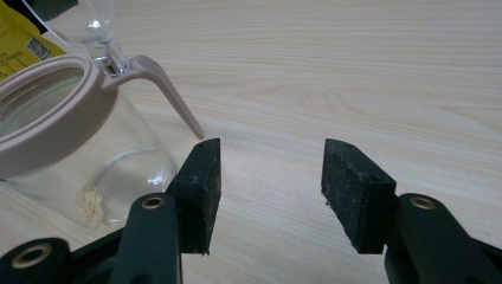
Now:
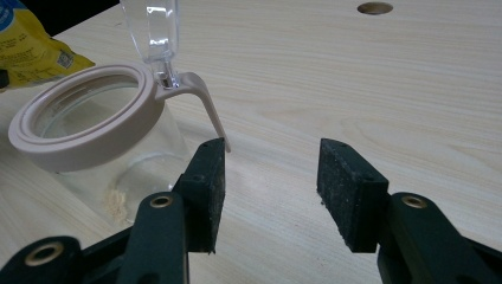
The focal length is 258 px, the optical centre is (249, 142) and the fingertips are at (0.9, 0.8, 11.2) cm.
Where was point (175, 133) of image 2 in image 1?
[140, 124]
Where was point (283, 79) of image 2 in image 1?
[261, 57]
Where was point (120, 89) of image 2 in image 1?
[74, 84]
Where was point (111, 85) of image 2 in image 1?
[66, 81]
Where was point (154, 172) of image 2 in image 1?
[130, 168]
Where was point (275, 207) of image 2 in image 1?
[254, 192]
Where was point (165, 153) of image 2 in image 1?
[141, 149]
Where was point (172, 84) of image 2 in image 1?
[119, 70]
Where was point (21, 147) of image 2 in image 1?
out of view
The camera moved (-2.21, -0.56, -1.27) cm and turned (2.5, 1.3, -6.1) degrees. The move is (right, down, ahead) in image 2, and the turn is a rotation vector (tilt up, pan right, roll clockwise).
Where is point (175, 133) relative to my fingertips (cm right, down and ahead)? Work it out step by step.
In image 1: (140, 124)
Lens distortion: small
Corrected for the turn = (140, 124) rotated by (-2.5, -1.3, 6.1) degrees = (135, 123)
Shift in x = 135 − 175 = -40 px
Pixels from centre = 135 − 249 = -114 px
Depth = (focal length × move right − pixels from centre × move ahead) / shift = (258 × (-2.21) − (-114) × (-1.27)) / (-40) = (-570.18 − 144.78) / (-40) = -714.96 / (-40) = 17.9 cm
Right of the camera = (x − centre x) × depth / focal length = (175 − 249) × 17.9 / 258 = -5.1 cm
Down from the camera = (y − centre y) × depth / focal length = (133 − 142) × 17.9 / 258 = -0.6 cm
From the fingertips = (right, down, depth) − fingertips = (-5.1, -0.6, 17.9) − (0.9, 0.8, 11.2) = (-6.0, -1.4, 6.7) cm
Between the fingers? no
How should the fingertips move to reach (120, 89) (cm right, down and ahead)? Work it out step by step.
In image 1: (74, 84)
Lens distortion: small
Corrected for the turn = (74, 84) rotated by (-2.5, -1.3, 6.1) degrees = (74, 76)
Shift in x = 74 − 120 = -46 px
Pixels from centre = 74 − 249 = -175 px
Depth = (focal length × move right − pixels from centre × move ahead) / shift = (258 × (-2.21) − (-175) × (-1.27)) / (-46) = (-570.18 − 222.25) / (-46) = -792.43 / (-46) = 17.2 cm
Right of the camera = (x − centre x) × depth / focal length = (120 − 249) × 17.2 / 258 = -8.6 cm
Down from the camera = (y − centre y) × depth / focal length = (89 − 142) × 17.2 / 258 = -3.5 cm
From the fingertips = (right, down, depth) − fingertips = (-8.6, -3.5, 17.2) − (0.9, 0.8, 11.2) = (-9.5, -4.3, 6.0) cm
Between the fingers? no
